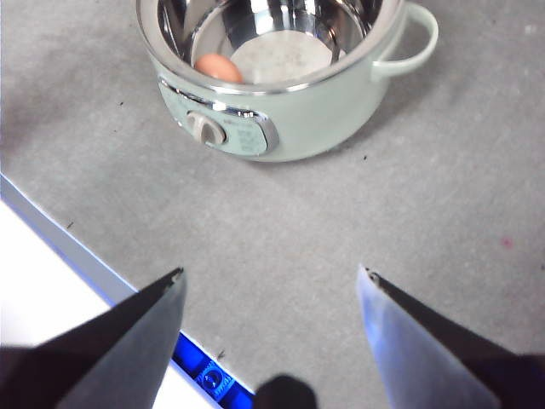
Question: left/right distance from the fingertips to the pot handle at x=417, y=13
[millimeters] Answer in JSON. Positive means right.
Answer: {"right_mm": 118}

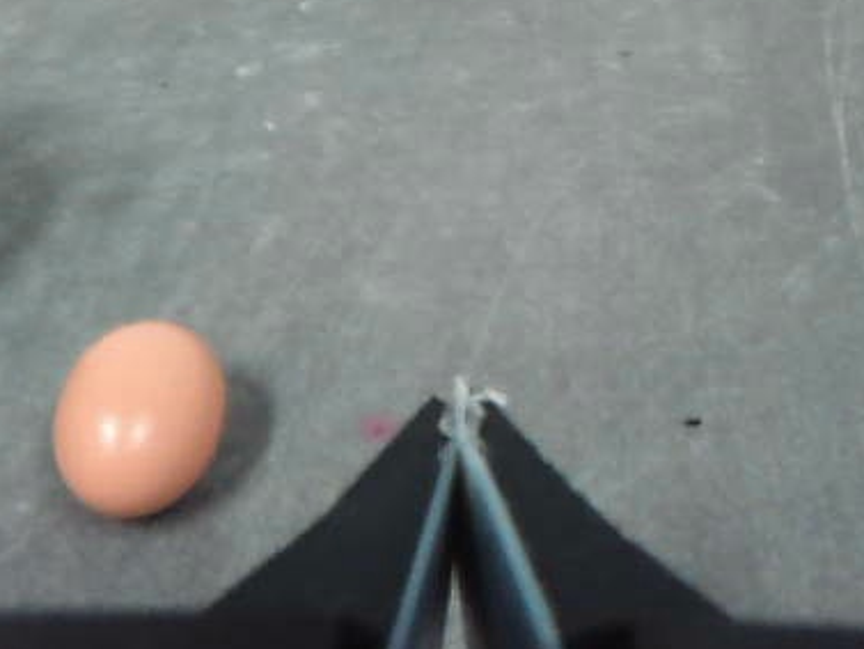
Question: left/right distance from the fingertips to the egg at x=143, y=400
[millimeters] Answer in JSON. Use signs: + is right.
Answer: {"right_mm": -84}

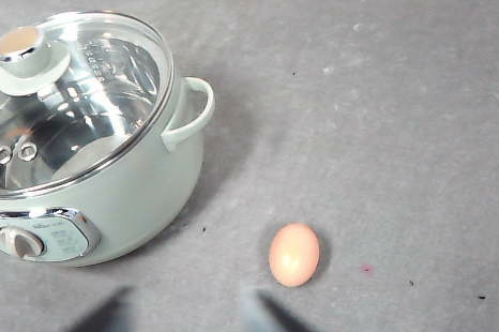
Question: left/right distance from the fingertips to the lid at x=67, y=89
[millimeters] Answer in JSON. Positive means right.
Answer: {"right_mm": -136}

